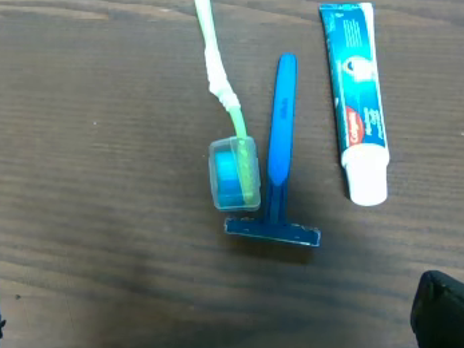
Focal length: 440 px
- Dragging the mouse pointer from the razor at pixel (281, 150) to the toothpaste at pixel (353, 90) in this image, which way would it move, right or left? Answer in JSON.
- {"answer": "right"}
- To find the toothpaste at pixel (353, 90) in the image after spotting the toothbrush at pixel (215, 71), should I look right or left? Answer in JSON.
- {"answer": "right"}
